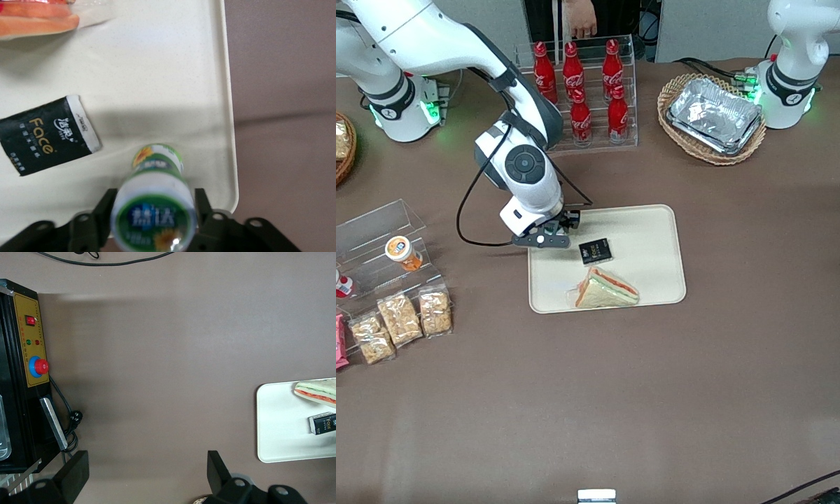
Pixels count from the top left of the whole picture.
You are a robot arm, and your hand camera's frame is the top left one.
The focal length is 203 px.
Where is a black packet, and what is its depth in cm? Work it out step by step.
Location: (47, 134)
Edges: (37, 106), (58, 164)
Size in pixels = sqrt((58 - 37)^2 + (164 - 106)^2) = 62 px
Physical size ≈ 5.3 cm
Distance = focal length * physical size / size in pixels = 203 * 5.3 / 62 = 17.4 cm
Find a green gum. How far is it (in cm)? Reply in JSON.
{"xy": [156, 210], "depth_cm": 12.0}
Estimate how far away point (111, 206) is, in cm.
13.0
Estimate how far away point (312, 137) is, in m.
0.200
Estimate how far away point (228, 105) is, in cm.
18.9
